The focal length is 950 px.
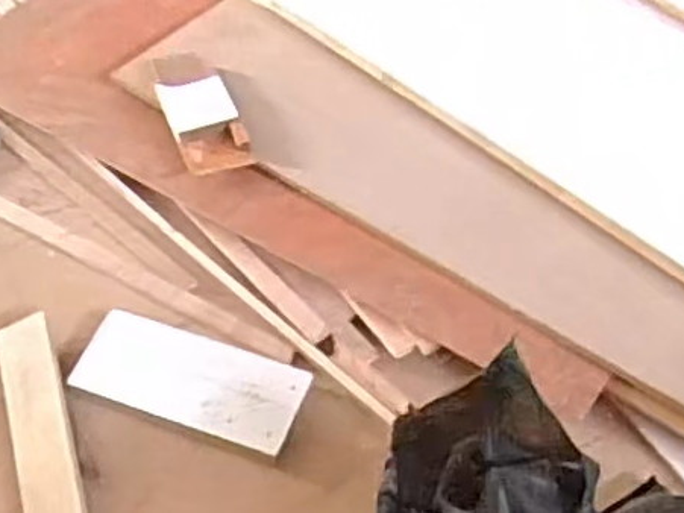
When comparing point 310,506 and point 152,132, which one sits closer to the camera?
point 310,506

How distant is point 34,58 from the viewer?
108.9cm

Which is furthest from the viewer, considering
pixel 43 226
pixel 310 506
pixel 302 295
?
pixel 43 226

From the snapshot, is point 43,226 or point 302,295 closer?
point 302,295

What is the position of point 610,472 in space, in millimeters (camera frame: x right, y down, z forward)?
(220, 177, 790)

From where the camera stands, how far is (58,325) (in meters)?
0.902

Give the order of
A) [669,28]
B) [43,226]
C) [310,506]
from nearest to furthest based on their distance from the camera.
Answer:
1. [310,506]
2. [43,226]
3. [669,28]

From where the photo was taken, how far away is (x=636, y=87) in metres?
1.043

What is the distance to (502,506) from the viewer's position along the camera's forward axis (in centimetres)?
58.0

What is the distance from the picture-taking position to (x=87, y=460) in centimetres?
79.1

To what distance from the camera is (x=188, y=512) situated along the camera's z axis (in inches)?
30.16

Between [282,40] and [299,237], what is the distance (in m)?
0.250

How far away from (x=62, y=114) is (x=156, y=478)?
0.447 meters

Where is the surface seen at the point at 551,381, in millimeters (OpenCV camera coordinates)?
(170, 102, 782)

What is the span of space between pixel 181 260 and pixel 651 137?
19.18 inches

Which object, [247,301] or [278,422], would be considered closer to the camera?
[278,422]

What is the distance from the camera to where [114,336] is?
0.857m

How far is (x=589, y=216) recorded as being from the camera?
875 millimetres

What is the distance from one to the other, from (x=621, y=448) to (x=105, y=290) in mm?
493

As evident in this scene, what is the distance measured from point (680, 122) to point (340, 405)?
1.517 feet

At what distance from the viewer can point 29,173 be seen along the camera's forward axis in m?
1.004

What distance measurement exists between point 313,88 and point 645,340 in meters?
0.413

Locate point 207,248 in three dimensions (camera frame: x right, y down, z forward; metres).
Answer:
(-0.131, -0.008, 0.921)
